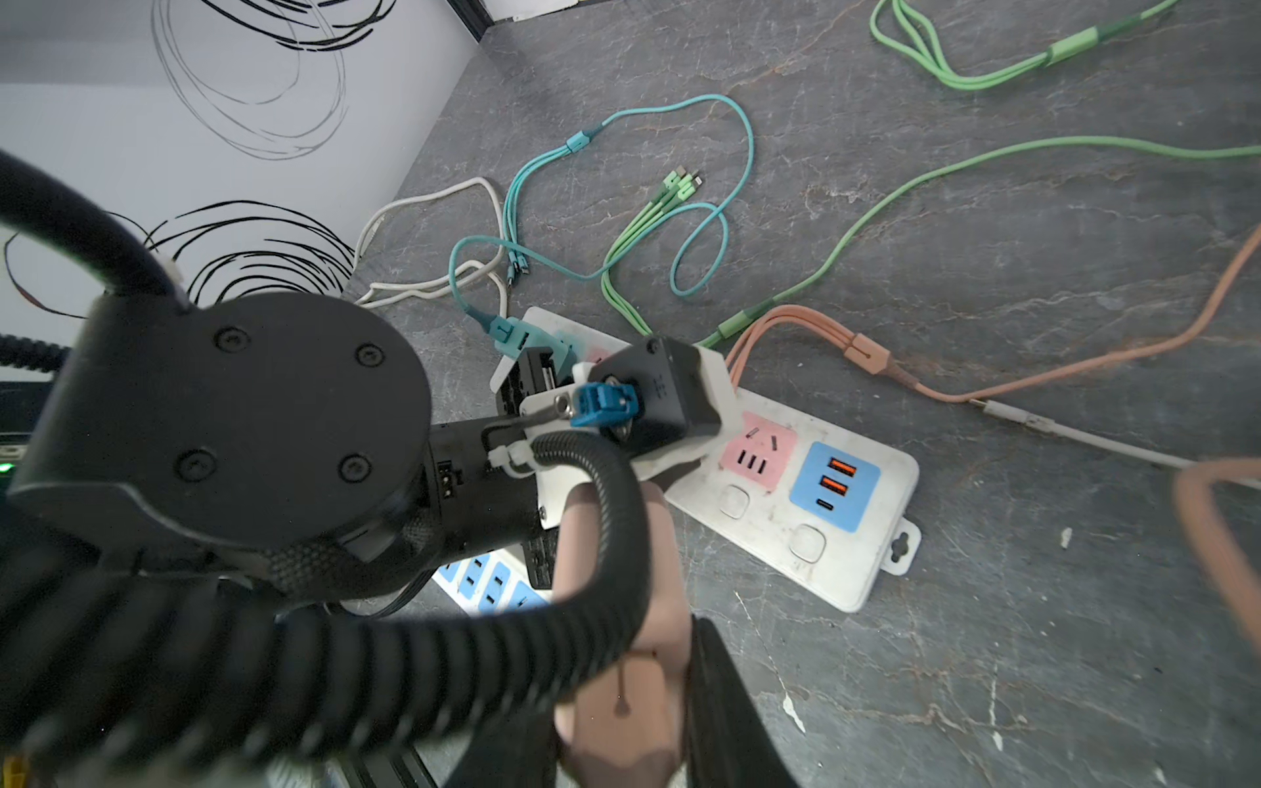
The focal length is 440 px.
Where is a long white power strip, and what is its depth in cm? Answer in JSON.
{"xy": [803, 490], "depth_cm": 23.2}
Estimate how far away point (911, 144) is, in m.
0.295
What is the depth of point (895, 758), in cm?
20.5
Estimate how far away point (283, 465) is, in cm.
9.0
